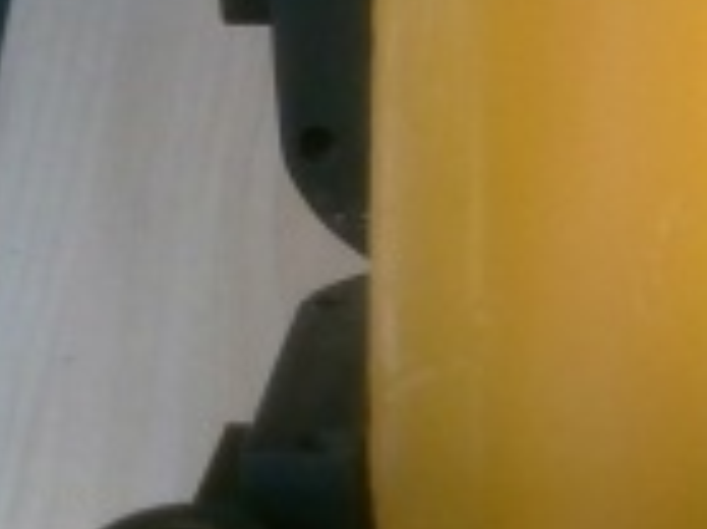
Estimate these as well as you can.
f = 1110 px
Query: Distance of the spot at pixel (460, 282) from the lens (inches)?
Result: About 2.5 in.
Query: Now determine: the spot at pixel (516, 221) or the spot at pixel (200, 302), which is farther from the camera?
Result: The spot at pixel (200, 302).
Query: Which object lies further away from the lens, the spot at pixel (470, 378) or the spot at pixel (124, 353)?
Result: The spot at pixel (124, 353).
